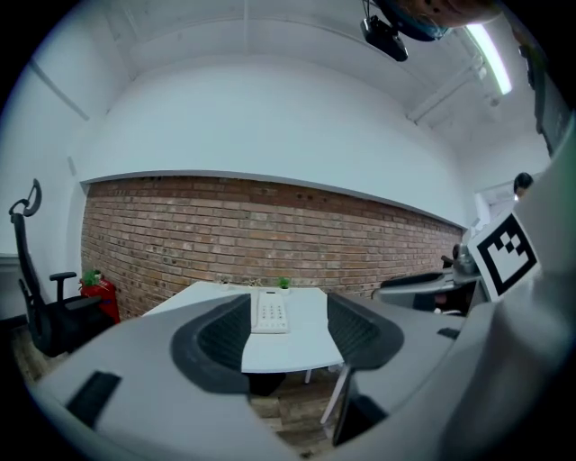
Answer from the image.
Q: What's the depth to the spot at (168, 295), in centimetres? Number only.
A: 69.4
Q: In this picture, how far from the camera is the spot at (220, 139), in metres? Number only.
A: 0.708
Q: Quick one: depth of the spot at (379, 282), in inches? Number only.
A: 37.8
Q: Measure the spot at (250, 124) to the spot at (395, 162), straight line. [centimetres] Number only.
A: 121.7
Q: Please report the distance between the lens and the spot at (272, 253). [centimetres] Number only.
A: 84.1
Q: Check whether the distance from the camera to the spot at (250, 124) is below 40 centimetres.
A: No
